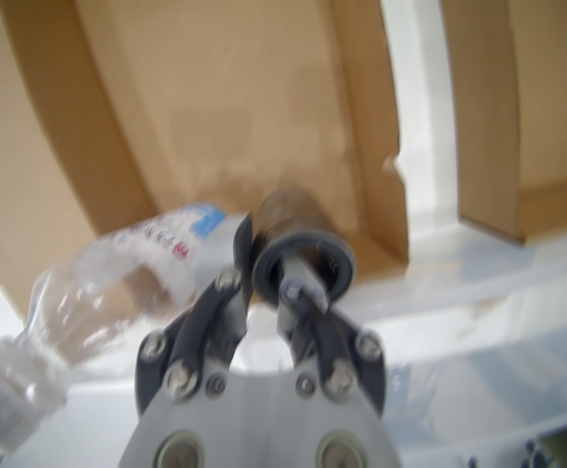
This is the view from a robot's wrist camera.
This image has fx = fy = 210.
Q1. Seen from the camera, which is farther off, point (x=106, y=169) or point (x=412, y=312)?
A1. Point (x=106, y=169)

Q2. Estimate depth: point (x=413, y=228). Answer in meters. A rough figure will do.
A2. ~0.20m

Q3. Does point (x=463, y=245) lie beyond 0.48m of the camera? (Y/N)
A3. N

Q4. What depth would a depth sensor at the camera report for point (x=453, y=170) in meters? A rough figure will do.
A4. ~0.18m

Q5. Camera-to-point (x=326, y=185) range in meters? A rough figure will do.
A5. ~0.19m

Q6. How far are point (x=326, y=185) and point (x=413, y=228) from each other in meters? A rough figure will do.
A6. ~0.09m

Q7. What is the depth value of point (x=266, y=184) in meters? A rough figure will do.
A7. ~0.20m

